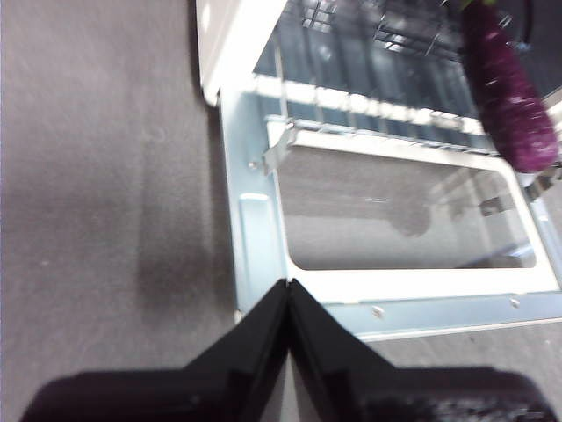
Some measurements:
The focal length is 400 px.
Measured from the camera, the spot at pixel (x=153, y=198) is 26 centimeters away.
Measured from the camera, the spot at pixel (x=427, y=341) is 30 centimeters away.
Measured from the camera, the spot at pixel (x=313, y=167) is 32 centimeters away.
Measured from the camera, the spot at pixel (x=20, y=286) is 21 centimeters away.
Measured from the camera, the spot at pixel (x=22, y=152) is 24 centimeters away.
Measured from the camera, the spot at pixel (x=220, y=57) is 23 centimeters away.
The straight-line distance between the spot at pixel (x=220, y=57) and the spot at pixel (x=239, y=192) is 8 centimeters.
